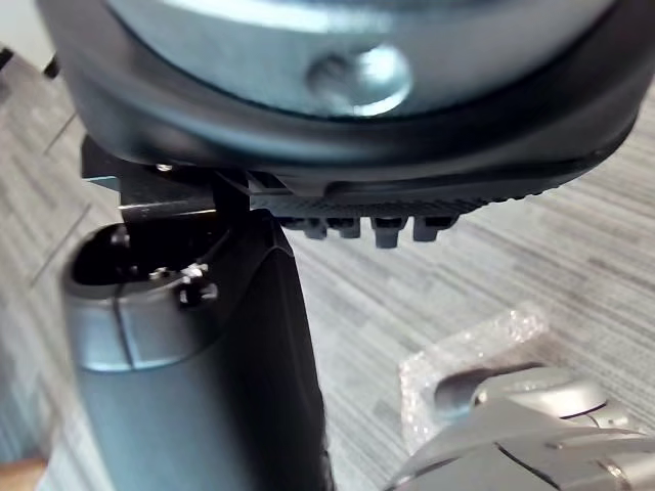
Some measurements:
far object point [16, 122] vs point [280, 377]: Point [16, 122].
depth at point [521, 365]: 0.535 metres.
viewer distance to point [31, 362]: 1.035 metres.
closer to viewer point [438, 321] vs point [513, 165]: Point [513, 165].
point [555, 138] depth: 0.060 metres.
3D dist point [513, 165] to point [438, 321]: 0.581 metres.
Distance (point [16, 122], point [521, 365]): 1.907 metres.
